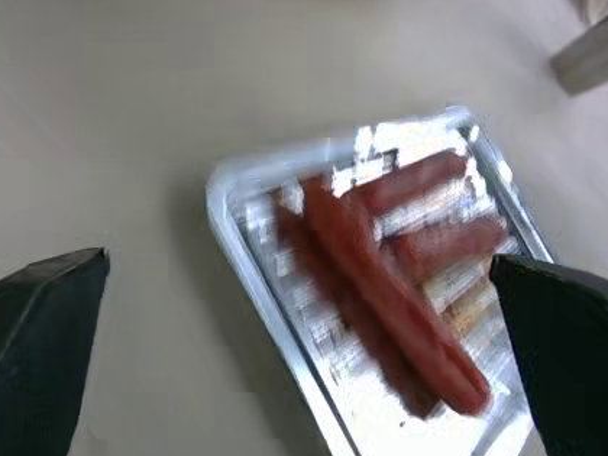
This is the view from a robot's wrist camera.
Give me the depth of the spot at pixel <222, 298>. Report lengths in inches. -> Somewhere near 6.2 in.
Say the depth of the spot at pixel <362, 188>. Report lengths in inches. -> I'd estimate 8.6 in.
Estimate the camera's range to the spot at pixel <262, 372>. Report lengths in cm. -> About 16.0 cm.
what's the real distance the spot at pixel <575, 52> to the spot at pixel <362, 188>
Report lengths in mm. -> roughly 396 mm
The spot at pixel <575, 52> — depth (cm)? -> 51.9 cm or so.
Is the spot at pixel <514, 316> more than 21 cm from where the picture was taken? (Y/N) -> N
